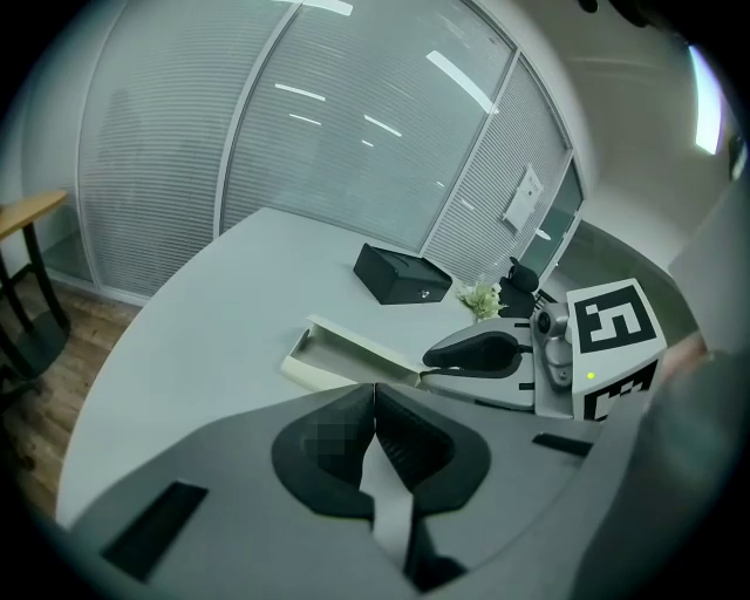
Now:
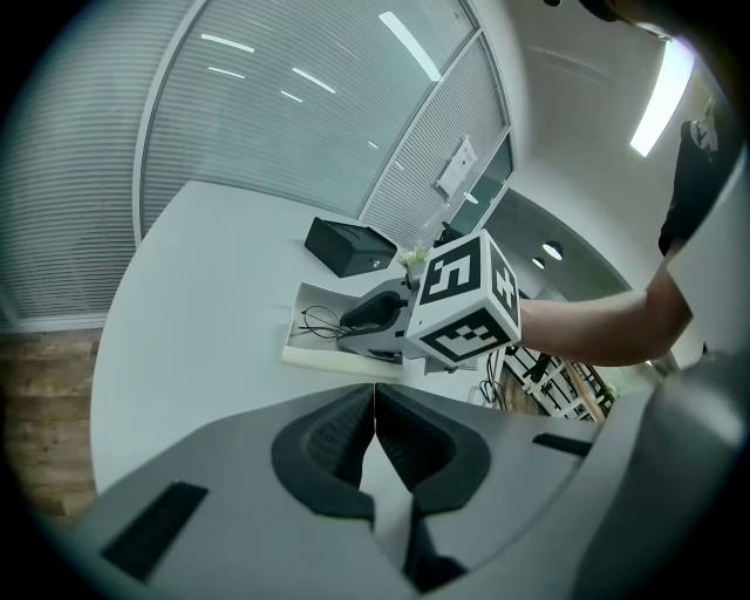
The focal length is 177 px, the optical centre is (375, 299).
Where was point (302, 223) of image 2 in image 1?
[354, 249]
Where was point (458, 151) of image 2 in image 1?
[523, 181]
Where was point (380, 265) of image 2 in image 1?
[430, 297]
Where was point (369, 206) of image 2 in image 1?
[431, 241]
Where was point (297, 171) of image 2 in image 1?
[360, 206]
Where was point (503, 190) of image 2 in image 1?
[575, 222]
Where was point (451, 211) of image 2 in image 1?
[521, 247]
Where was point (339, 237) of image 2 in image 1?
[385, 263]
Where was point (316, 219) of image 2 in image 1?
[366, 246]
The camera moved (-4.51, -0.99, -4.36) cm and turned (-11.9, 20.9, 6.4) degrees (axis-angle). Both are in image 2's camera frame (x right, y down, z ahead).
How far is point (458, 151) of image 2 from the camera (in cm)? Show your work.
Match in image 1: (523, 181)
Lens distortion: too large to triangulate
Estimated depth ~ 115.3 cm
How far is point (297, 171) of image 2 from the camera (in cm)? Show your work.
Match in image 1: (360, 206)
Lens distortion: too large to triangulate
Estimated depth ~ 67.9 cm
